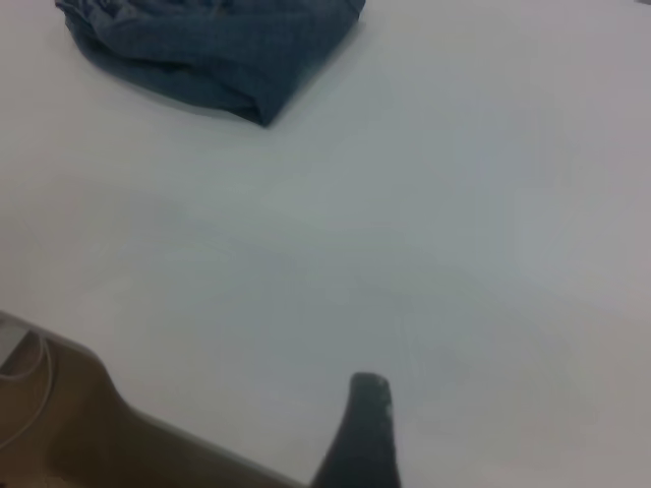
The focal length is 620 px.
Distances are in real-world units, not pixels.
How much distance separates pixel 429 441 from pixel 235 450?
12.1 centimetres

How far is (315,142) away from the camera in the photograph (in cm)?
52.9

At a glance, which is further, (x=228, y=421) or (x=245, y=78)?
(x=245, y=78)

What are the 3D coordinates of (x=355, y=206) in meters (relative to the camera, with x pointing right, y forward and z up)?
(0.028, 0.490, 0.034)

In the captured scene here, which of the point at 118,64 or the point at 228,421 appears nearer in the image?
the point at 228,421

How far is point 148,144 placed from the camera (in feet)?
1.754

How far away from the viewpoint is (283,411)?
15.78 inches

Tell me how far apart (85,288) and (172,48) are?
8.99 inches

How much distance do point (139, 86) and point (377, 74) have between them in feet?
0.722

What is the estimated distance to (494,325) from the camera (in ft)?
1.412

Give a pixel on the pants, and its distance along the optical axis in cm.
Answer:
(214, 46), 54.5 cm

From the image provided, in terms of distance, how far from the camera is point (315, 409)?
0.401 metres

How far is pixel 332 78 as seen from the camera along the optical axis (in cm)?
57.4

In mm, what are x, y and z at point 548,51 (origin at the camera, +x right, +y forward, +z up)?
(215, 587, 186)

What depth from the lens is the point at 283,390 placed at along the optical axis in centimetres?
40.8

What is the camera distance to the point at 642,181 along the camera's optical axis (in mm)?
497

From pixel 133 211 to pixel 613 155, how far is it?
39.3cm

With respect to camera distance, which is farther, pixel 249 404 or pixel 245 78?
pixel 245 78
